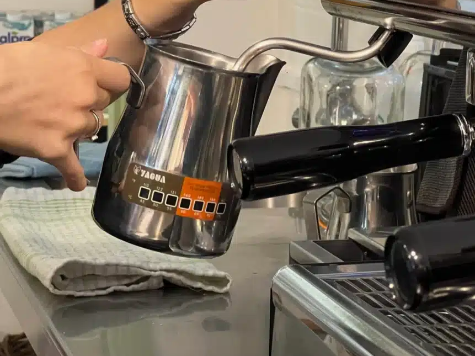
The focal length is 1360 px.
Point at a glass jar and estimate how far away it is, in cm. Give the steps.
Location: (349, 93)
Edge pixels: (300, 94), (403, 92)
Size in pixels = √((403 - 300)² + (94 - 92)²) = 103 px
True size ≈ 9.3 cm
Depth = focal length × true size / size in pixels = 1360 × 9.3 / 103 = 122.8 cm
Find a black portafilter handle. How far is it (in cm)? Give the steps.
Location: (337, 153)
Edge pixels: (229, 172), (463, 133)
Size in pixels = √((463 - 229)² + (172 - 133)²) = 237 px
True size ≈ 12.6 cm
Depth = focal length × true size / size in pixels = 1360 × 12.6 / 237 = 72.3 cm
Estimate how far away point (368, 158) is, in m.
0.727
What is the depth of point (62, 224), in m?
1.069
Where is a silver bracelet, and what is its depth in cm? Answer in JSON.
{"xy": [136, 21], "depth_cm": 107.7}
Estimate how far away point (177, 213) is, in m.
0.813
